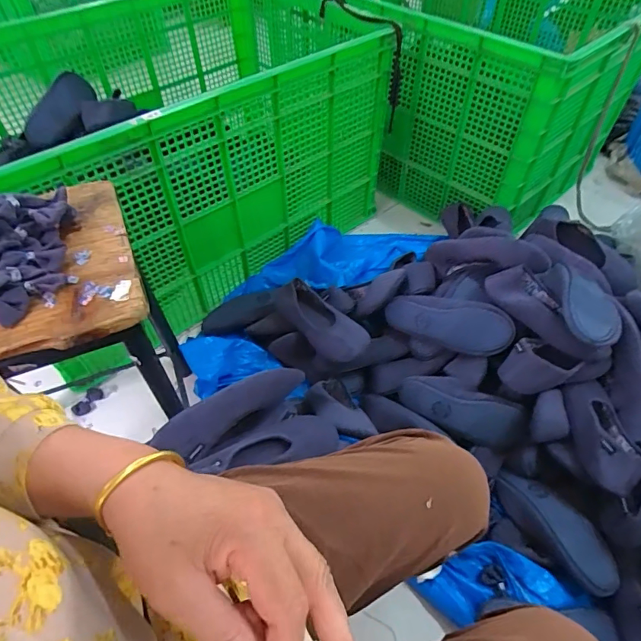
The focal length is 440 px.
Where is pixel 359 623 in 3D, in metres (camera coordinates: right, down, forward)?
(0.068, 0.523, 0.761)

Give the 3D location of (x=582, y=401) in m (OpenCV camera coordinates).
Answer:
(0.478, 0.148, 0.806)

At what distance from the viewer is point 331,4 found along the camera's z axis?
1.155 metres

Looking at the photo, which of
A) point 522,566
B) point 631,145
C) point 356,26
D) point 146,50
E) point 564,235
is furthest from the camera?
point 631,145

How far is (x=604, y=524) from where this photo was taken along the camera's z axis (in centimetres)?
75.8

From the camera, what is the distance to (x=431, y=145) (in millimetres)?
1290

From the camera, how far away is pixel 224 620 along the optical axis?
20.9 centimetres

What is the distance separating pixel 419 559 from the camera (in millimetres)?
414

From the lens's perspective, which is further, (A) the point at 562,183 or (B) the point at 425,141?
(A) the point at 562,183

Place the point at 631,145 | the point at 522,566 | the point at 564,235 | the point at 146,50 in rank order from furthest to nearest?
the point at 631,145
the point at 146,50
the point at 564,235
the point at 522,566

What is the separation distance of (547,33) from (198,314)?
158.9 cm

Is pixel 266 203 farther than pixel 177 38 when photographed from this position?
No

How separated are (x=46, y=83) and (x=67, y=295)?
0.954 m

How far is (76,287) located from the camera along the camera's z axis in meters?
0.527

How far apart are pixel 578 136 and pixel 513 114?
35.0 cm

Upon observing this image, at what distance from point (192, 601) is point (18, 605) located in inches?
2.81

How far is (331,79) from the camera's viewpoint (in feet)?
3.296

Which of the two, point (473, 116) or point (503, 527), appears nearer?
point (503, 527)

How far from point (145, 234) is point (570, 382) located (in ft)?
2.949

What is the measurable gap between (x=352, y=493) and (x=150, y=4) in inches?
54.85

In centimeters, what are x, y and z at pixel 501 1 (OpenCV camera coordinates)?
(65.1, -115.0, 158.8)

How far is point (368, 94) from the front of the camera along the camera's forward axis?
44.03 inches

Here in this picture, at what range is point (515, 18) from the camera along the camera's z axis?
5.258 feet
